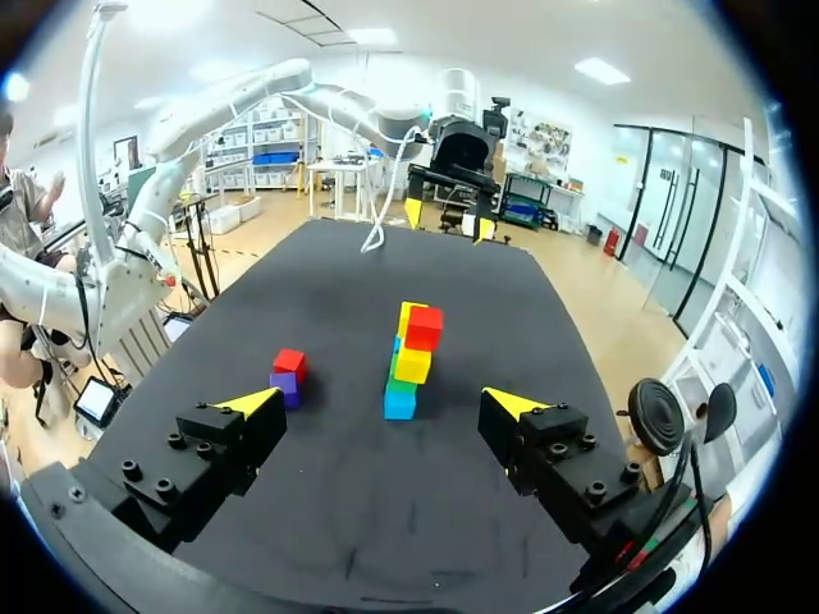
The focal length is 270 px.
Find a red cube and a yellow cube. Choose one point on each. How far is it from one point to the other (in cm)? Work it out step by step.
Red cube: pixel (425, 329), depth ≈ 23.6 cm
Yellow cube: pixel (413, 363), depth ≈ 24.3 cm
Gap in the image plane ≈ 3.4 cm
Depth gap = 24.3 − 23.6 = 0.7 cm
Straight-line distance = √(gap in the image plane² + depth gap²) = √(3.4² + 0.7²) = 3.5 cm
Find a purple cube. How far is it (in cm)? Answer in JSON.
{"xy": [279, 380], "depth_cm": 27.1}
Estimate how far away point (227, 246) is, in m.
2.307
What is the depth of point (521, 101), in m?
3.136
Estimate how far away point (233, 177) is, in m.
4.048
